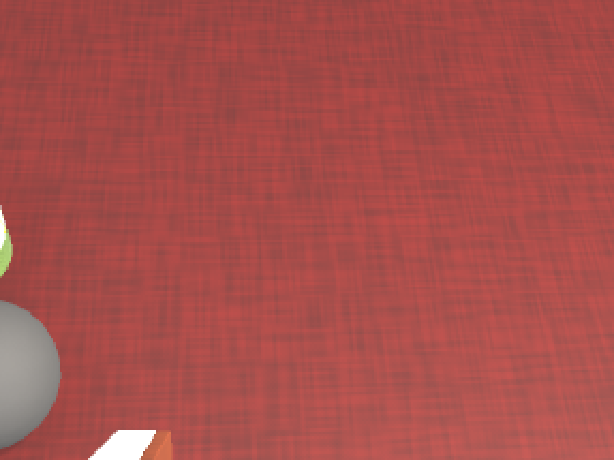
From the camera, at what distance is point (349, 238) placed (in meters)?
0.481

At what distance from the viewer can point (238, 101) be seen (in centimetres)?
53.3

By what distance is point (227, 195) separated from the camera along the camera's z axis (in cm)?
49.3

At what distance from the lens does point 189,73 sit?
0.543 metres

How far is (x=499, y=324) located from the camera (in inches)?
17.94

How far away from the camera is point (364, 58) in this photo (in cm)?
56.0

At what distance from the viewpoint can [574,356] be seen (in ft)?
1.467
